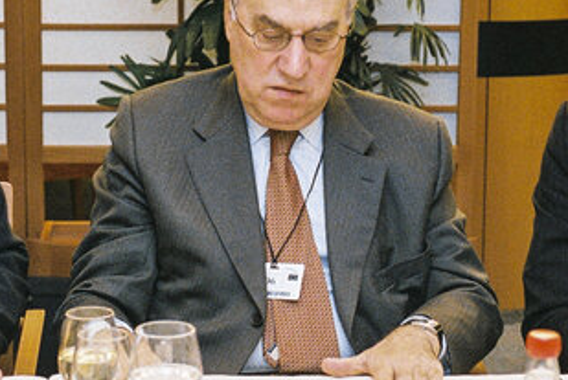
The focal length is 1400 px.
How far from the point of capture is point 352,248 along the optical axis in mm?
2526

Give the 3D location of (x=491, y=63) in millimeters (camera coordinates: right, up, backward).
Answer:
(747, 457, -5037)

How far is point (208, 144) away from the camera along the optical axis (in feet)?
8.40

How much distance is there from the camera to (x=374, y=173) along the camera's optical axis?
2.58 meters

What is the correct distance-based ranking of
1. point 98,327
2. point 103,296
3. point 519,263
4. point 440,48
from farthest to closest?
point 519,263, point 440,48, point 103,296, point 98,327

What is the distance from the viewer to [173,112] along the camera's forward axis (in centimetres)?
261

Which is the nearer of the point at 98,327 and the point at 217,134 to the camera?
the point at 98,327

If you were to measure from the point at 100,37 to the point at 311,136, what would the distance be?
194 centimetres

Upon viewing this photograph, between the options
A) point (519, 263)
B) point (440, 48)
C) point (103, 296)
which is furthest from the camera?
point (519, 263)

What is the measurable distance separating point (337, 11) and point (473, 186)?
275cm

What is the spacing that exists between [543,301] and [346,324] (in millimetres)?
427

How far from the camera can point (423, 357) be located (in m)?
2.08

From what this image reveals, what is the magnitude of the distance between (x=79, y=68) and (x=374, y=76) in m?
0.96

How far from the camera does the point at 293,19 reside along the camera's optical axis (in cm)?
246

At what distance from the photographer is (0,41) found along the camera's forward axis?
14.3ft

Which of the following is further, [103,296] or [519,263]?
[519,263]

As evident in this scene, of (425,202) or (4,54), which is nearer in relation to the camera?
(425,202)

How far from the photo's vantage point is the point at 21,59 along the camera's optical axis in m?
4.29

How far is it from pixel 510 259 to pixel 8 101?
6.56 feet

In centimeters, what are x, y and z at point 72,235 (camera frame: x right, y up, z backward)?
(-65, -14, -430)

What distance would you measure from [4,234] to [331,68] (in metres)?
0.71

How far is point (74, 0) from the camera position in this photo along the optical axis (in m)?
4.39

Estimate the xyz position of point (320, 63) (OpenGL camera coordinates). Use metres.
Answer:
(0.07, 0.23, -2.49)
